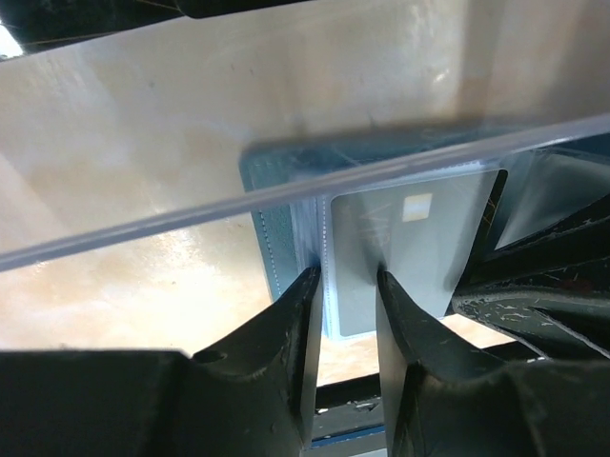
the spot at pixel (98, 216) depth (from camera) (inches) = 5.0
the spot at pixel (499, 320) camera distance (inches) = 5.6
the spot at pixel (348, 187) / the spot at pixel (257, 270) distance (inches) = 2.2
depth diff the spot at pixel (257, 270) - the spot at pixel (86, 141) (inches) = 1.9
depth at the spot at pixel (187, 103) (inches) = 4.1
farthest of the spot at pixel (344, 401) and the spot at pixel (348, 187) = spot at pixel (344, 401)
d(the spot at pixel (187, 103), the spot at pixel (98, 216)) (inches) = 1.9
